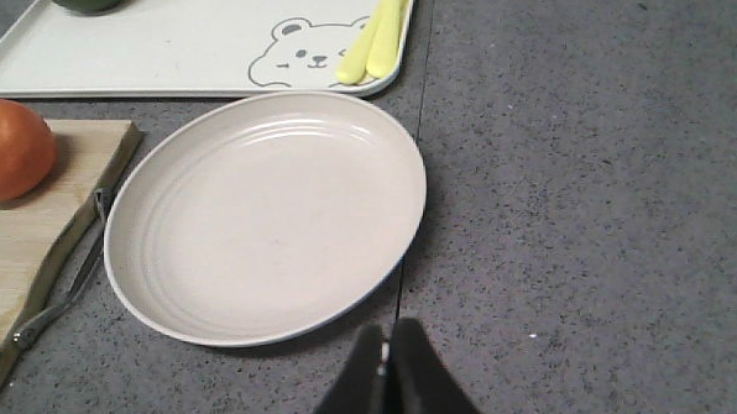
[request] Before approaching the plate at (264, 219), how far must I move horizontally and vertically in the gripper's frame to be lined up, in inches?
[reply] left: 3.3, down: 3.1
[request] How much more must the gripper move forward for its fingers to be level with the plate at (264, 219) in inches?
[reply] 10.5
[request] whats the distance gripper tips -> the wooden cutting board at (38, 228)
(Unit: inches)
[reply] 14.4
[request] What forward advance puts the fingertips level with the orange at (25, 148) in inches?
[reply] 11.2
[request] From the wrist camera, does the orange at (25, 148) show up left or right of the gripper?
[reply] left
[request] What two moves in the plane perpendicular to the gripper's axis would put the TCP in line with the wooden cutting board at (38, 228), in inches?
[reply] left: 9.1, down: 3.4
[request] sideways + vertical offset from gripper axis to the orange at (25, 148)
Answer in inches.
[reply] left: 9.4, down: 1.4
